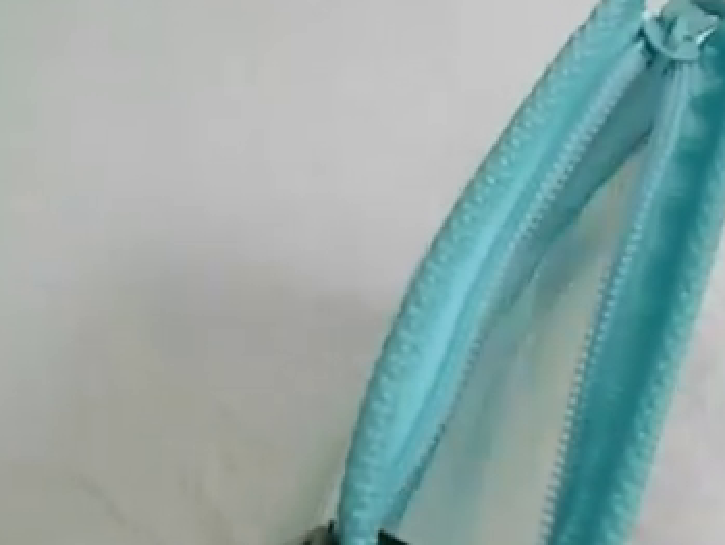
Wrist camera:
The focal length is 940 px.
The surface at 669,514 and the surface at 82,417: which is further from the camera?
the surface at 82,417

Along the viewing direction, how far away is the surface at 30,248? Use m.
about 0.40 m

What distance separates the surface at 86,188 from the surface at 82,417? Use m.
about 0.11 m

What's the depth to the surface at 445,138? Use m.
about 0.40 m

For this image, determine the depth of the surface at 86,188. Use m.
about 0.41 m

depth of the surface at 451,67
Use m.
about 0.42 m

